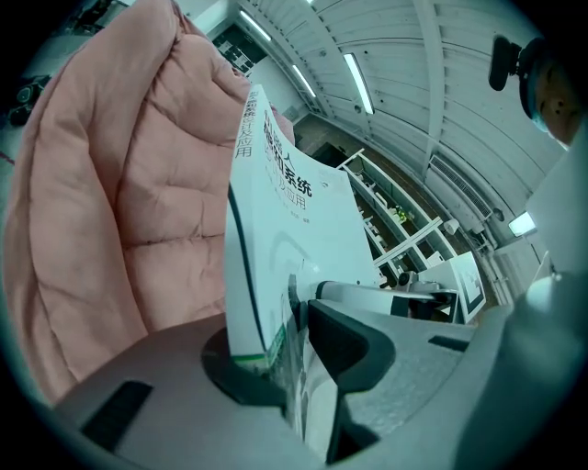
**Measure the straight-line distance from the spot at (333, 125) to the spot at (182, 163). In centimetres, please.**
around 538.0 cm

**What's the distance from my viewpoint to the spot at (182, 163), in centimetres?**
around 26.3 cm

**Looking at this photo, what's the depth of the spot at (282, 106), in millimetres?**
around 4074 mm

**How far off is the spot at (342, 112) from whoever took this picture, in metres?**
around 3.444 m

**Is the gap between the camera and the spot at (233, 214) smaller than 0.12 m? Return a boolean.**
true

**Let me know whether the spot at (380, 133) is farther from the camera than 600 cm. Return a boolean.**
false

